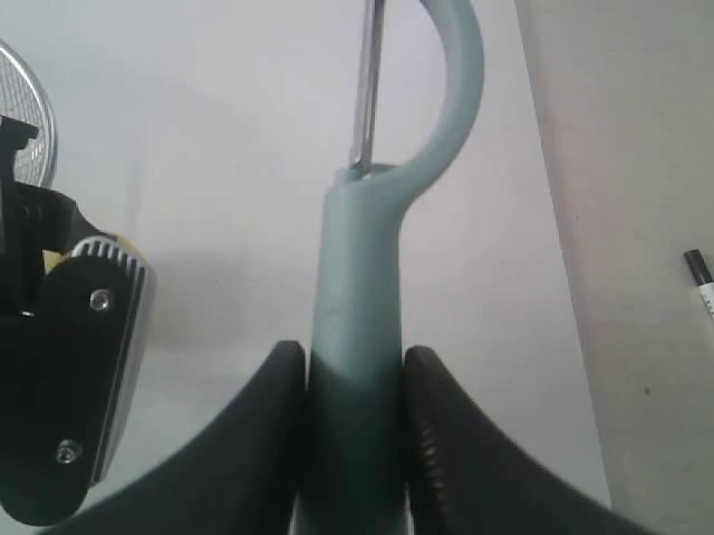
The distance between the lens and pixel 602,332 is 0.468m.
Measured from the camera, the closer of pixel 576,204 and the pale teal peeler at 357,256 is the pale teal peeler at 357,256.
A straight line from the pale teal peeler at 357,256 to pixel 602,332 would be 0.420m long.
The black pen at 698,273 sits 0.519m from the camera.
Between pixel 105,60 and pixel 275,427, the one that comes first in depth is pixel 275,427.
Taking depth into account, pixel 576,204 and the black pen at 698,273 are 0.131m apart.
